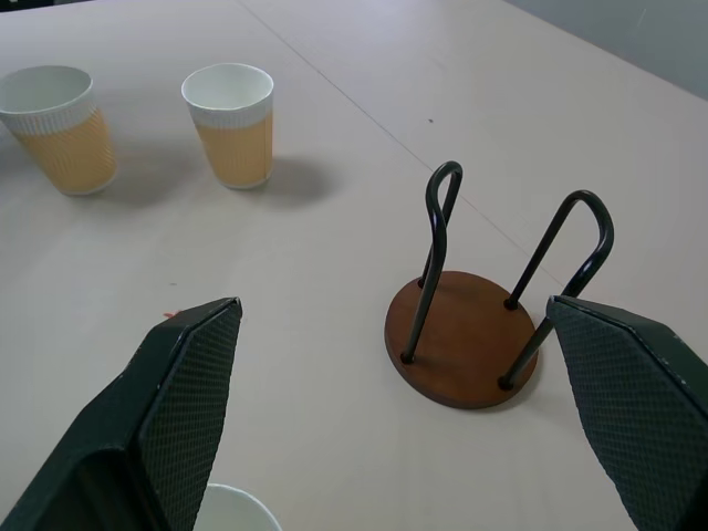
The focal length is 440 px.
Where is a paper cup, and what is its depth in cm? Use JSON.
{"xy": [227, 96], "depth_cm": 36.7}
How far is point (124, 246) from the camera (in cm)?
34.7
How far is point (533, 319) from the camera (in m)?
0.323
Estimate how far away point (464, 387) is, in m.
0.275
